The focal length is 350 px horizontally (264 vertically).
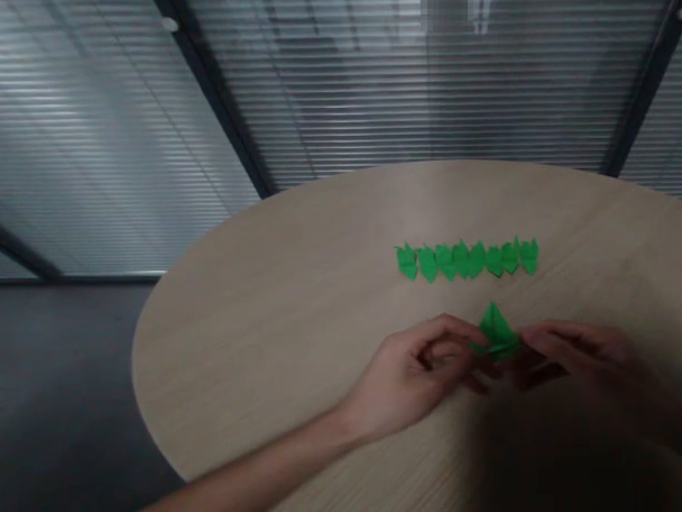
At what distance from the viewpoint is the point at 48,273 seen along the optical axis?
85.89 inches

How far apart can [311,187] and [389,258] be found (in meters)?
0.37

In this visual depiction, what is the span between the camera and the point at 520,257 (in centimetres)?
42.9

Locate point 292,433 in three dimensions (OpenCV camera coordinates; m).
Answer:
(-0.032, 0.166, 0.263)

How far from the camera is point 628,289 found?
1.181 ft

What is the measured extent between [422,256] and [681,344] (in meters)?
0.33

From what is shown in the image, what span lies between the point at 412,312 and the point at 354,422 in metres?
0.19

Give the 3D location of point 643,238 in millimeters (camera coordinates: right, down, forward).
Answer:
(449, -36, 431)

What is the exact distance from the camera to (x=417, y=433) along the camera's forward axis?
279 millimetres

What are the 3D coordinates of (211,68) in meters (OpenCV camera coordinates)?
(-0.308, -0.628, 1.017)

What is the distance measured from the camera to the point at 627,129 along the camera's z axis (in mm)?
809

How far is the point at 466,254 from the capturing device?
453mm

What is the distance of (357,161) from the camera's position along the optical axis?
1.20 meters

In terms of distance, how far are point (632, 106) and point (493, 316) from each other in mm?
1023

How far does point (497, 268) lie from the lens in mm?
430

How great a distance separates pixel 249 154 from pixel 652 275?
113.4 cm

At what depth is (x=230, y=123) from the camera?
3.653 feet
